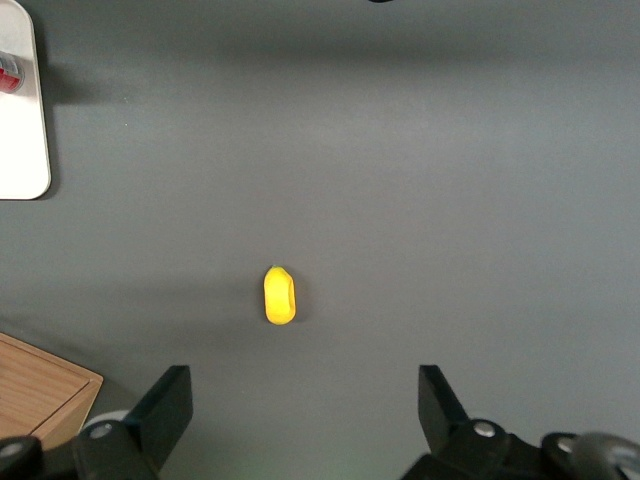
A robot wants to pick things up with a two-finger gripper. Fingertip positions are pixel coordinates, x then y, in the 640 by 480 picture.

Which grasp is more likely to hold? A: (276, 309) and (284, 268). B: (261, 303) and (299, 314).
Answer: B

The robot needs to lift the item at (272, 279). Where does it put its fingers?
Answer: [[260, 295], [301, 291]]

